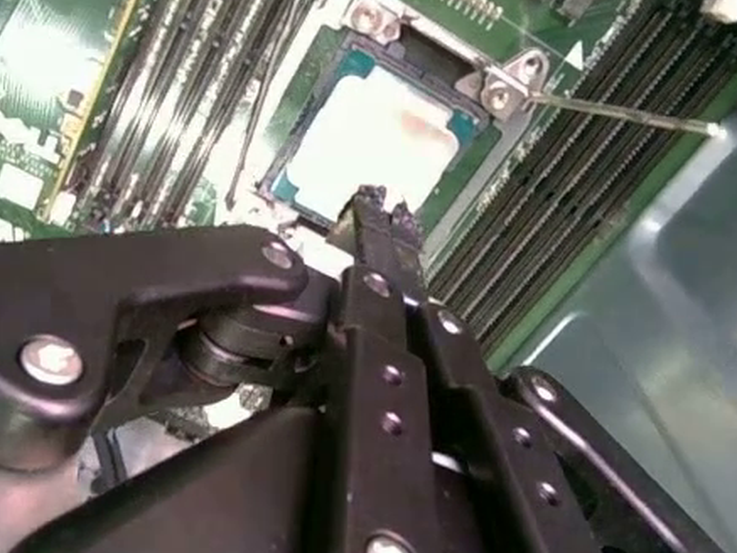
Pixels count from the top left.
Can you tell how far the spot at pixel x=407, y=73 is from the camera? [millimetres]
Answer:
It's about 200 mm away.
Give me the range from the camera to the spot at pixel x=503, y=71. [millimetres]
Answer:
Estimated at 201 mm.
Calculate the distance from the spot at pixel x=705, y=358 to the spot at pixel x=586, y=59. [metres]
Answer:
Around 0.093 m, point to point.
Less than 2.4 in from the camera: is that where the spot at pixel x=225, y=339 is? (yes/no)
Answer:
No.
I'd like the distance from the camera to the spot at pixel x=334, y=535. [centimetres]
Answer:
Maybe 6.2 cm.
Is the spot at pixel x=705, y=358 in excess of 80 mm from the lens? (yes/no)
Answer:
Yes.
